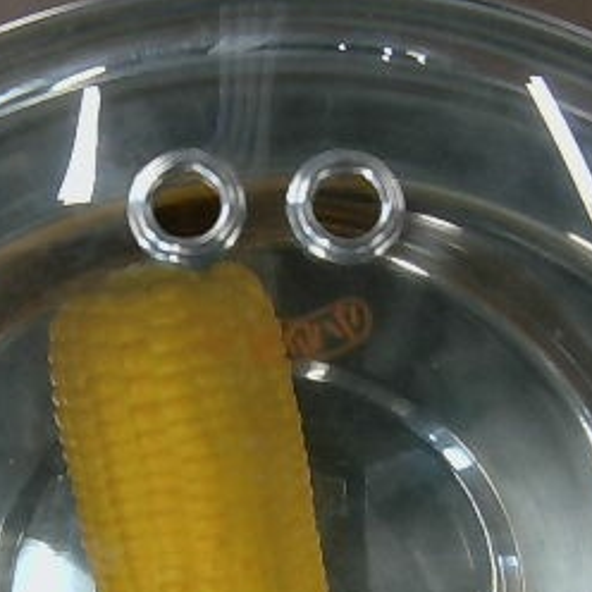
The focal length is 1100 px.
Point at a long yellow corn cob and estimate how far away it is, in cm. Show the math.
Location: (170, 371)
Edge pixels: (69, 475), (300, 423)
Size in pixels = √((300 − 69)² + (475 − 423)²) = 237 px
True size ≈ 5.0 cm
Depth = focal length × true size / size in pixels = 1100 × 5.0 / 237 = 23.2 cm
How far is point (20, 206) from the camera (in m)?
0.197
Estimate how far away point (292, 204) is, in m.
0.198
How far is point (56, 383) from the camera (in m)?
0.233
